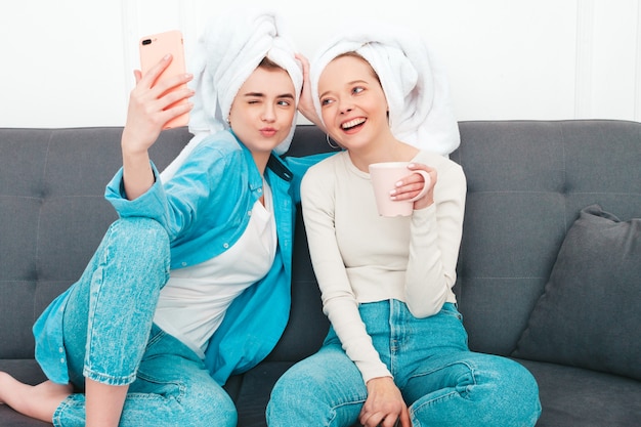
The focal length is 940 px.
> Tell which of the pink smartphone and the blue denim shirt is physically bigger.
the blue denim shirt
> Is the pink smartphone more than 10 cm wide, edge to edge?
no
